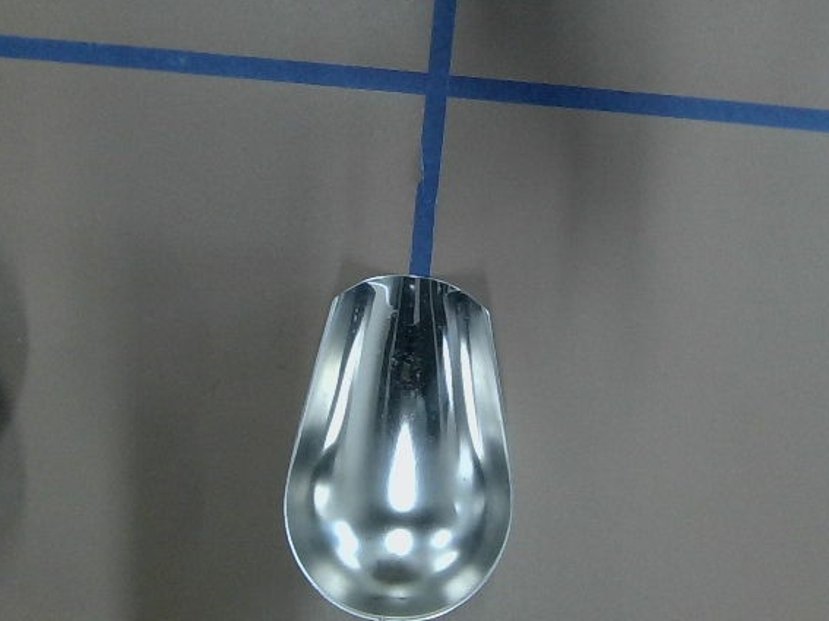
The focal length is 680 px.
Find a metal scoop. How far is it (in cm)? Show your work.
Location: (399, 481)
Opposite edges: (288, 477), (509, 477)
Size in pixels = 509 - 288 = 221 px
True size: about 9.8 cm
Distance = focal length * true size / size in pixels = 680 * 9.8 / 221 = 30.2 cm
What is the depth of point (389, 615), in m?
0.291
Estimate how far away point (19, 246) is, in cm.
31.7
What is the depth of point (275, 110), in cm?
31.3
